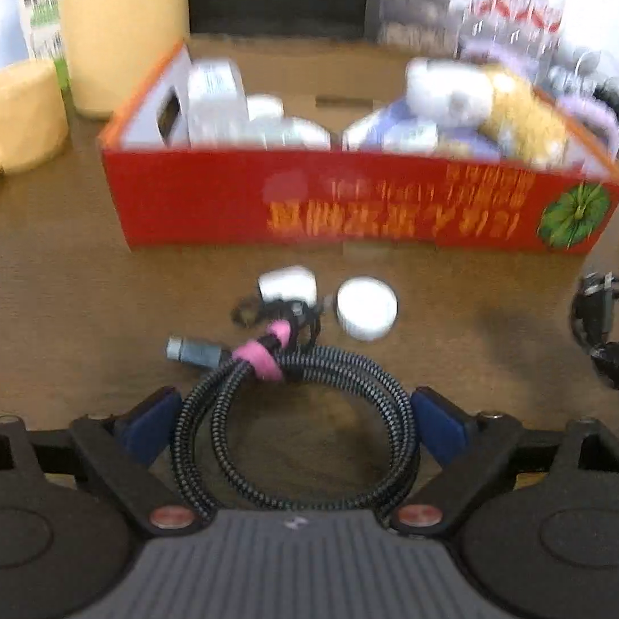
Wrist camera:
How far away from the viewer does the brown wooden table at [17, 278] sit? Use a full sentence.

Relative to the camera, the brown wooden table at [17, 278] sits at a depth of 225 mm.

need distance the pink strap at [260, 361] to the white round screw cap at [366, 307]
Use a full sentence.

Measured in 3D, the distance from the pink strap at [260, 361] to the white round screw cap at [366, 307] is 67 mm.

Say how far the brown wooden table at [17, 278] is from the small white charger plug at [285, 281]. Use a full sentence.

The segment joining the brown wooden table at [17, 278] and the small white charger plug at [285, 281] has a length of 170 mm.

Check whether the width of the white round screw cap at [366, 307] is under 20 mm. True or false?

False

what depth is the pink strap at [260, 361] at
Use a full sentence.

Looking through the camera, the pink strap at [260, 361] is about 167 mm away.

